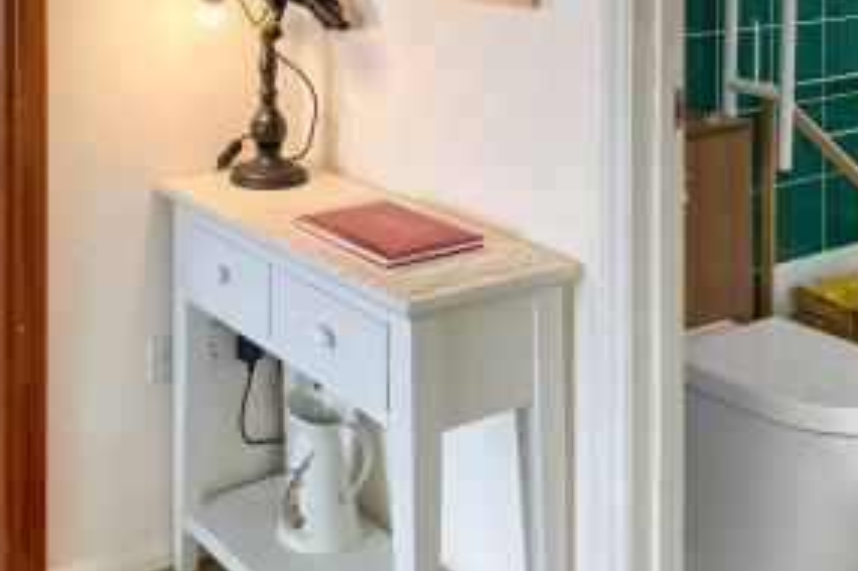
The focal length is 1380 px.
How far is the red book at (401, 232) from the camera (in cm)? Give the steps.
Opposite edges: (295, 218), (483, 242)
Actual size ≈ 30.6 cm
Apparent size = √((483 − 295)² + (242 − 218)²) = 190 px
Distance = focal length × actual size / apparent size = 1380 × 30.6 / 190 = 222.3 cm
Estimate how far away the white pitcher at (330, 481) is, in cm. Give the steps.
Opposite edges: (317, 388), (306, 554)
Actual size ≈ 30.6 cm
Apparent size = √((317 − 306)² + (554 − 388)²) = 166 px
Distance = focal length × actual size / apparent size = 1380 × 30.6 / 166 = 254.4 cm
